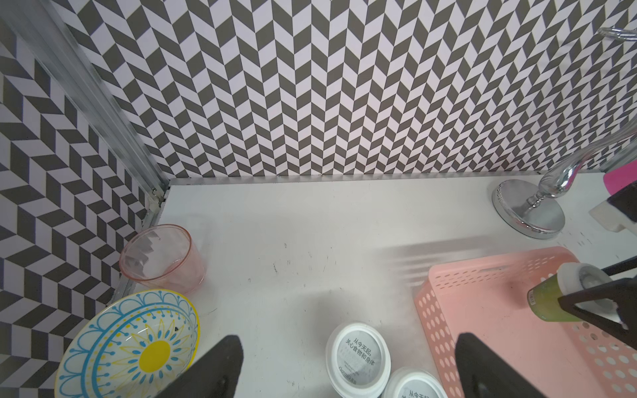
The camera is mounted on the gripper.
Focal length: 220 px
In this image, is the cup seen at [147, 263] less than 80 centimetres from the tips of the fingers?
yes
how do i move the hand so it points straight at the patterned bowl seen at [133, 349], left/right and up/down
left by 24.0 centimetres, down by 17.2 centimetres
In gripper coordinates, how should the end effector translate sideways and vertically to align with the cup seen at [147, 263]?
left by 25.5 centimetres, down by 11.1 centimetres
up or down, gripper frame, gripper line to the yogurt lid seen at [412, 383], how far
down by 16.9 centimetres
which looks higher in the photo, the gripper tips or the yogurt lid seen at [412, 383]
the gripper tips
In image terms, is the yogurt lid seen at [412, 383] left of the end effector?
no
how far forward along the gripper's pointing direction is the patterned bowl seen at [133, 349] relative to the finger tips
about 10.5 centimetres
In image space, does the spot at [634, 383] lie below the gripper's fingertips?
yes
